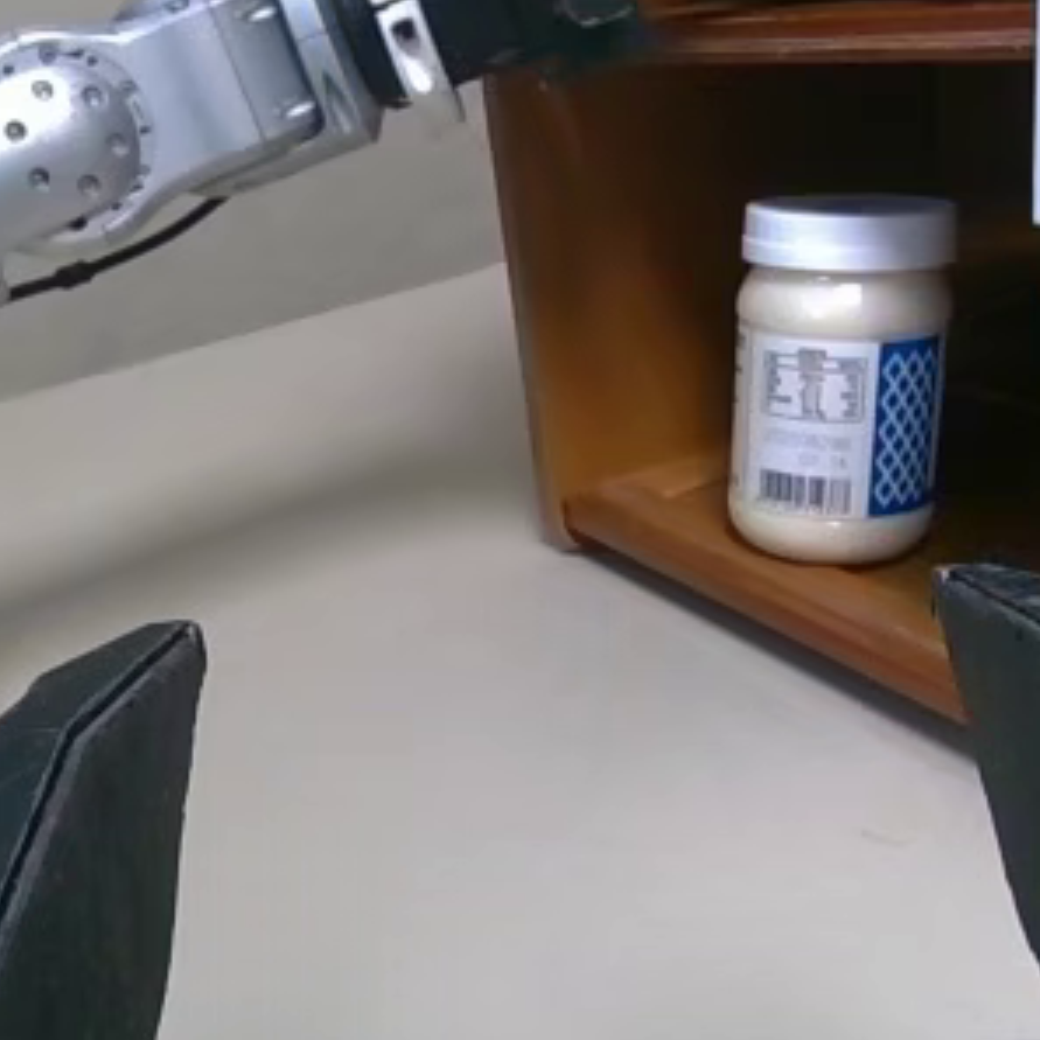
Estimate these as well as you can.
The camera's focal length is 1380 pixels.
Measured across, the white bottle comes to 0.06 m.
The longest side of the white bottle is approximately 0.10 m.
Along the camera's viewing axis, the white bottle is 0.35 m out.
